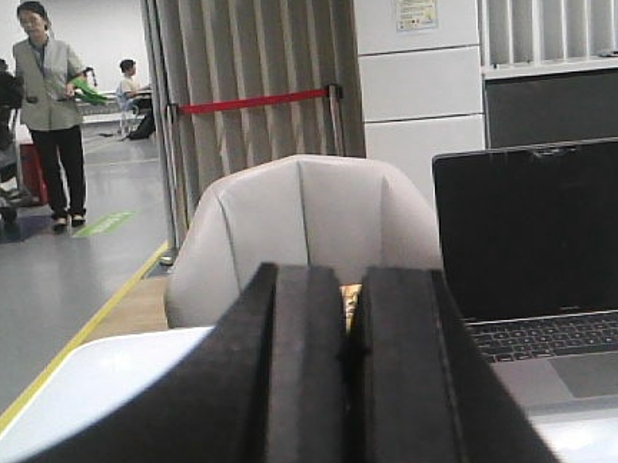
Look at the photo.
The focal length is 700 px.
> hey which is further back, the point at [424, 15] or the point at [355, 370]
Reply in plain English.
Between the point at [424, 15] and the point at [355, 370], the more distant from the lens is the point at [424, 15].
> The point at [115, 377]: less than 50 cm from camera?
No.
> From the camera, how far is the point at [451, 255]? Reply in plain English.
From where the picture was taken, the point at [451, 255] is about 85.2 cm away.
